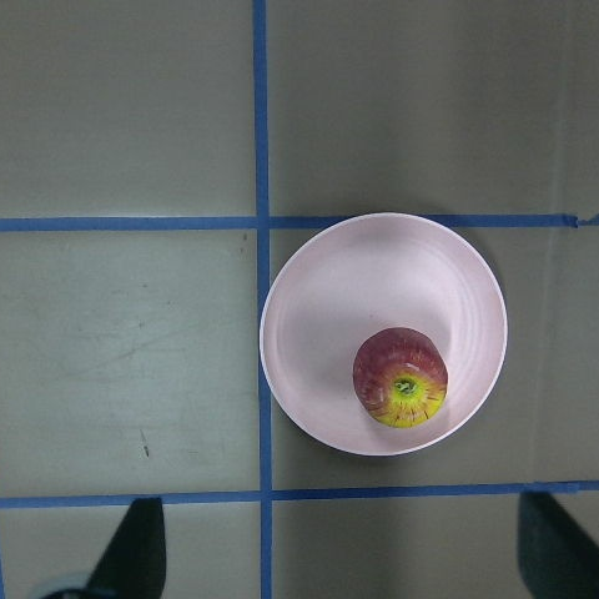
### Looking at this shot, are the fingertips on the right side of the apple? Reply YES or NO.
NO

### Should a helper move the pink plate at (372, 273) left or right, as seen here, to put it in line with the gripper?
left

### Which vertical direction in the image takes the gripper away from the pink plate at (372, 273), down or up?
down

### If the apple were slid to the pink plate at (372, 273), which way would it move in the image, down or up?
up

